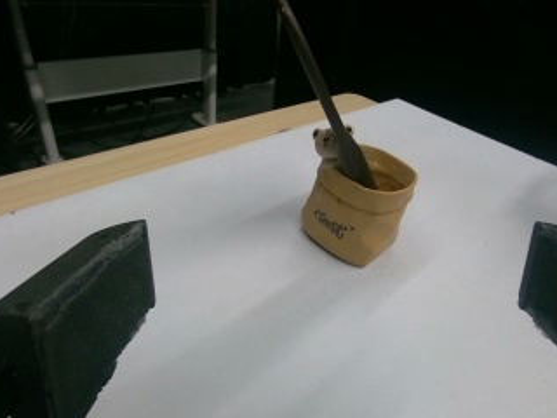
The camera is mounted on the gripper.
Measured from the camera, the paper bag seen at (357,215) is 29 centimetres away.
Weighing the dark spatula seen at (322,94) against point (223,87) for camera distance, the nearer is the dark spatula seen at (322,94).
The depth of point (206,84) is 185 centimetres.
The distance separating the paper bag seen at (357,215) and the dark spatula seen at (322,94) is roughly 10 centimetres.
